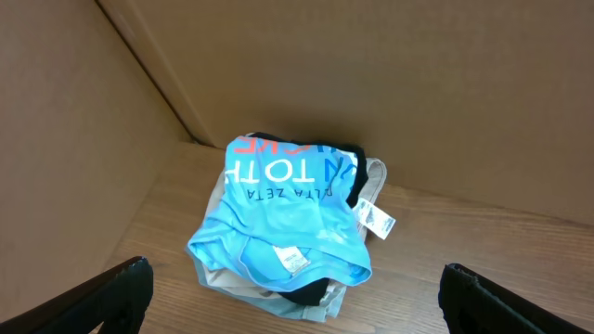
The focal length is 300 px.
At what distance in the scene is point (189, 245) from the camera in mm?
420

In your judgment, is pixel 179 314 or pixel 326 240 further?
pixel 179 314

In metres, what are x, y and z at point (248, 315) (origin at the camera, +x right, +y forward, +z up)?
(-0.079, 0.479, -0.236)

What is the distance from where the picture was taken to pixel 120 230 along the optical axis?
0.562 meters

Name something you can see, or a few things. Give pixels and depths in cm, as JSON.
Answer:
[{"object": "plain cardboard wall", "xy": [371, 74], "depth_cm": 35.7}, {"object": "light blue short-sleeved cotton T-shirt", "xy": [279, 223], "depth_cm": 39.8}]

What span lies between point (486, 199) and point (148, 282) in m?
0.585

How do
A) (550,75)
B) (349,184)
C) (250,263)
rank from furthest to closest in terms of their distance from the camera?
(349,184)
(250,263)
(550,75)

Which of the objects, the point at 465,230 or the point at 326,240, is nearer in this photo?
the point at 326,240

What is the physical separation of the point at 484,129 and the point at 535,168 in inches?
4.59

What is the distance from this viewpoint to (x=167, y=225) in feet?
1.878

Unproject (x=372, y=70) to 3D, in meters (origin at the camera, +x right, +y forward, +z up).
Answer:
(0.087, 0.349, 0.114)

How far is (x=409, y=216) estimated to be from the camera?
551 millimetres

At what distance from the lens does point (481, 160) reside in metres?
0.441

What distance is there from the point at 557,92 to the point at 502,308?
345mm

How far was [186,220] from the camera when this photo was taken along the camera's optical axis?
0.577m

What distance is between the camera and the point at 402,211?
55.7cm

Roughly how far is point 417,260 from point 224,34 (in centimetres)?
45.5

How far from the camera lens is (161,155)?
63.1 centimetres
